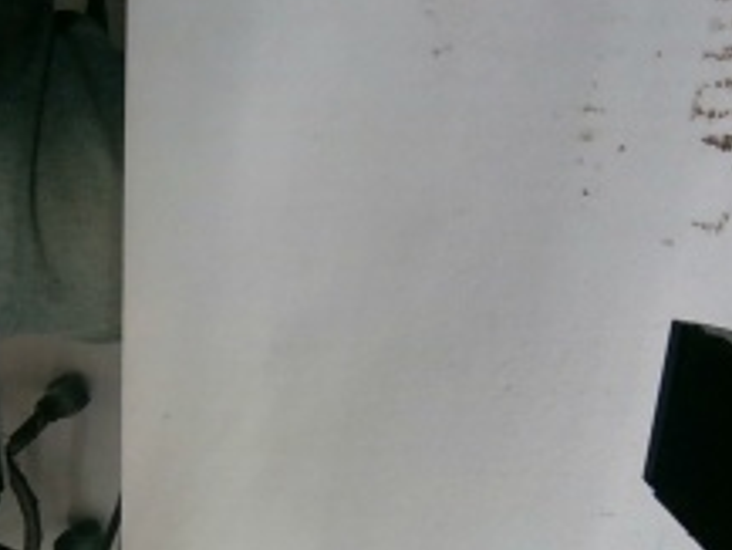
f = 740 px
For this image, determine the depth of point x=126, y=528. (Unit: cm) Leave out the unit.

32.4

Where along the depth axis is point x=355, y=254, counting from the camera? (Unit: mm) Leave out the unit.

307

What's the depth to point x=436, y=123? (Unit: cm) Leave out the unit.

30.0

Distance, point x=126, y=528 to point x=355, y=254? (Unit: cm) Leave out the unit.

16.6

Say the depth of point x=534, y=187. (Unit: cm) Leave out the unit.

31.1

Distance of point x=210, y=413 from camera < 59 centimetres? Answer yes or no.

yes

